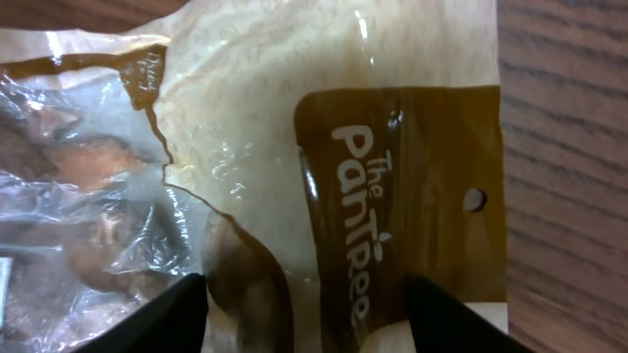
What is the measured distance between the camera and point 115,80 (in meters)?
0.109

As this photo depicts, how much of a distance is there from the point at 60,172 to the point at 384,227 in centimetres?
11.7

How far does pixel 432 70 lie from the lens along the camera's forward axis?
0.314 feet

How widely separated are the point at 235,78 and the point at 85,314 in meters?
0.101

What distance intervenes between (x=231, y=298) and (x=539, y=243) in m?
0.098

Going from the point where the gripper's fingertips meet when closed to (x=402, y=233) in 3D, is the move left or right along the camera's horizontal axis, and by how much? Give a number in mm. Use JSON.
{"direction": "right", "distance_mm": 28}

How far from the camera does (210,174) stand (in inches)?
4.01

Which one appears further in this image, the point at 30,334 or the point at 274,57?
the point at 30,334

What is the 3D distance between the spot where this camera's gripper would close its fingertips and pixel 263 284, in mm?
16

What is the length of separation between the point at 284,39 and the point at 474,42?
57mm

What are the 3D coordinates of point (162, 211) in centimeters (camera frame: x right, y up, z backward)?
(-5.0, -1.2, -10.7)

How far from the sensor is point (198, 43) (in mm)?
103

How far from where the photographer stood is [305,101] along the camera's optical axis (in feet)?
0.315

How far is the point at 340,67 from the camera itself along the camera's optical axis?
96 millimetres

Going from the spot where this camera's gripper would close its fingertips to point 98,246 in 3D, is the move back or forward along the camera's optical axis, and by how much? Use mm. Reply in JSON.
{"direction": "forward", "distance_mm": 18}

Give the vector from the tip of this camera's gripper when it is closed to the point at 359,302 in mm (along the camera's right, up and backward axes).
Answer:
(15, -4, -1)

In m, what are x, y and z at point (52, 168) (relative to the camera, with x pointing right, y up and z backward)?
(-0.095, 0.003, -0.116)

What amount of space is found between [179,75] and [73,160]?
0.170ft

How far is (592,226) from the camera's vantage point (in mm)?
95

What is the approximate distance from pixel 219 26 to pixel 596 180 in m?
0.125

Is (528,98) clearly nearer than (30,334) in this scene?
Yes

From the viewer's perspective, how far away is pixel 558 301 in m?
0.099

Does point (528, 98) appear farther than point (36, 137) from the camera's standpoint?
No

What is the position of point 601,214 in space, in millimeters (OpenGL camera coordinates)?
(87, -12, -94)

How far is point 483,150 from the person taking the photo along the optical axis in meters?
0.097
